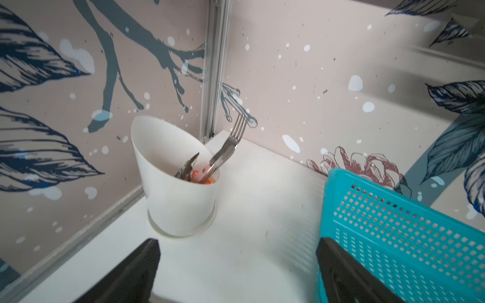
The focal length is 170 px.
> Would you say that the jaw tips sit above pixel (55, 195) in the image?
No.
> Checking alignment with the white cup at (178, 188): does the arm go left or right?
Left.
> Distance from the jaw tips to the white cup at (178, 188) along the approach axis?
10.2 centimeters ahead.
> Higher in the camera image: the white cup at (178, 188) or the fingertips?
The white cup at (178, 188) is higher in the camera image.
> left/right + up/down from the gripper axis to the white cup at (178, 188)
Move 7.5 centimeters to the left and 4.7 centimeters down.
